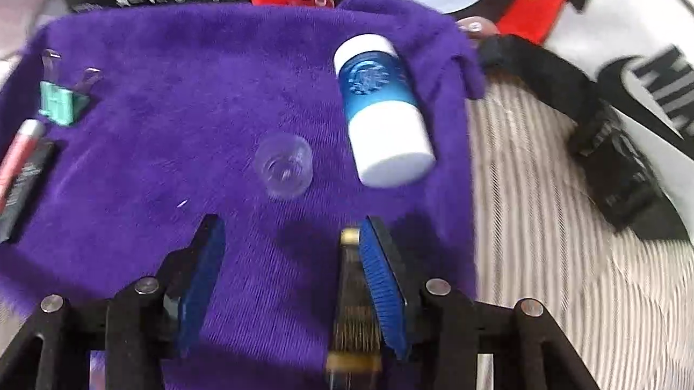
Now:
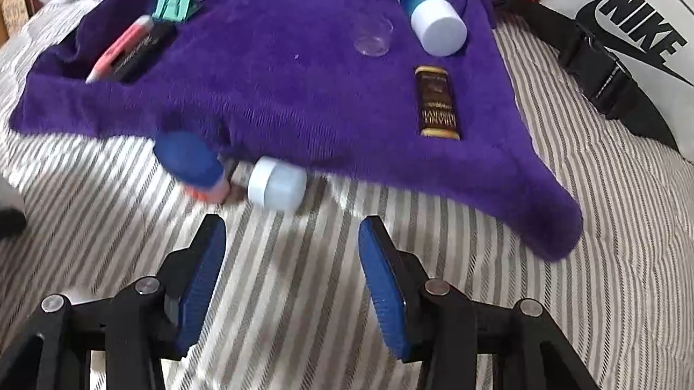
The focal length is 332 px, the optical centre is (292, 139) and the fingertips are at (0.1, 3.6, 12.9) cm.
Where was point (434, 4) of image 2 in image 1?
[385, 111]
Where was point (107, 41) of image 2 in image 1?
out of view
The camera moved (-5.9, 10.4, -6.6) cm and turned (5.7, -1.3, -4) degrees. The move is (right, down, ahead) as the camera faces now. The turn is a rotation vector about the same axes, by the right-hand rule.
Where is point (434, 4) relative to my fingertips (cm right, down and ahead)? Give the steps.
Same point in image 1: (385, 111)
Lens distortion: too large to triangulate
Depth ≈ 20.7 cm
Right of the camera ≈ 10.1 cm
Down from the camera ≈ -9.6 cm
From the fingertips = (right, down, depth) − fingertips = (10.1, -9.6, 20.7) − (0.1, 3.6, 12.9) = (10.0, -13.2, 7.8) cm
If I closed now, would that point be between the fingertips? no
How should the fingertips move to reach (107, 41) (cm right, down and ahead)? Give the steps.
Same point in image 1: out of view, so can't triangulate
Depth ≈ 25.2 cm
Right of the camera ≈ -16.5 cm
Down from the camera ≈ -8.7 cm
From the fingertips = (right, down, depth) − fingertips = (-16.5, -8.7, 25.2) − (0.1, 3.6, 12.9) = (-16.6, -12.3, 12.3) cm
If I closed now, would that point be between the fingertips? no
